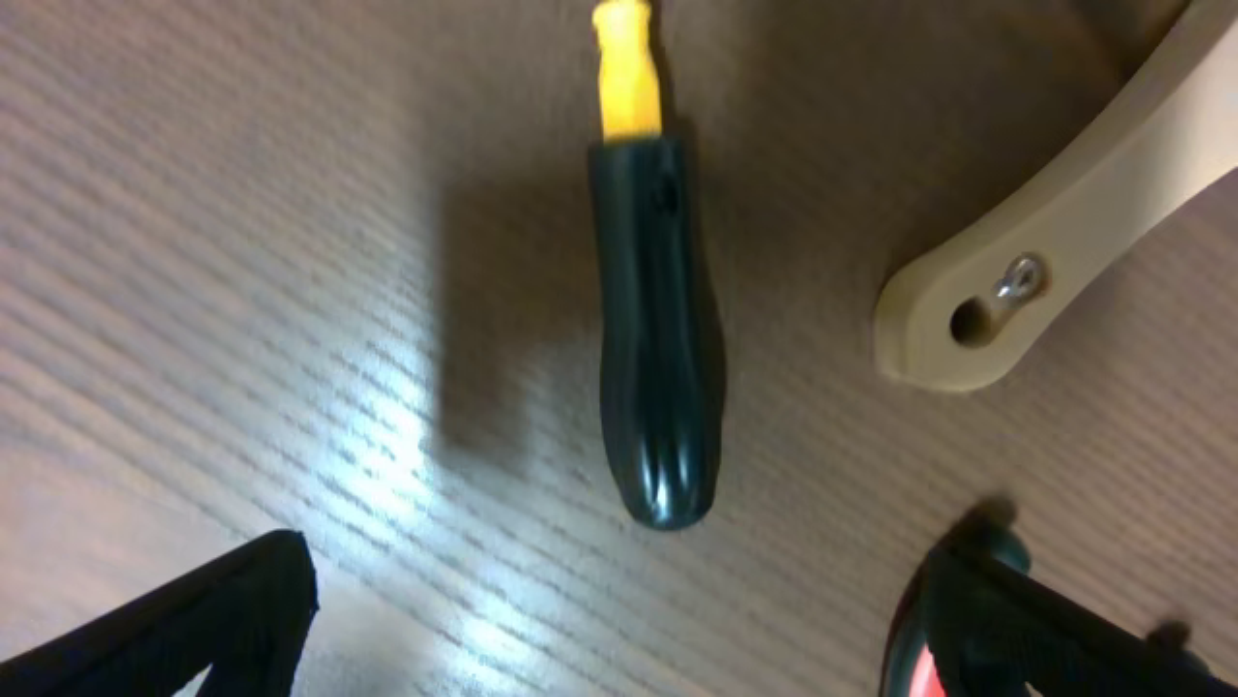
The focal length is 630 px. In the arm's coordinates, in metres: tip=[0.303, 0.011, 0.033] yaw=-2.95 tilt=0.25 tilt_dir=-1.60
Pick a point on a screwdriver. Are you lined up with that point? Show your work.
Screwdriver: pixel (660, 390)
Spot straight below the gripper: (610, 489)
Gap right in the picture ≈ 0.009 m
Gap up in the picture ≈ 0.022 m
Picture right, in the arm's axes = (cos(yaw), sin(yaw)) = (cos(-2.95), sin(-2.95)) = (-0.982, -0.190)
Picture up, in the arm's axes = (-sin(yaw), cos(yaw)) = (0.190, -0.982)
Move = gap right × picture right + gap up × picture up = 0.009 × (-0.982, -0.190) + 0.022 × (0.190, -0.982) = (-0.005, -0.023) m
Goal = tip + move = (0.303, 0.011) + (-0.005, -0.023) = (0.298, -0.012) m
Length of the move = √((-0.005)² + (-0.023)²) = 0.024 m
Lined up (within 0.02 m)? 0.024 ≥ 0.02, so no
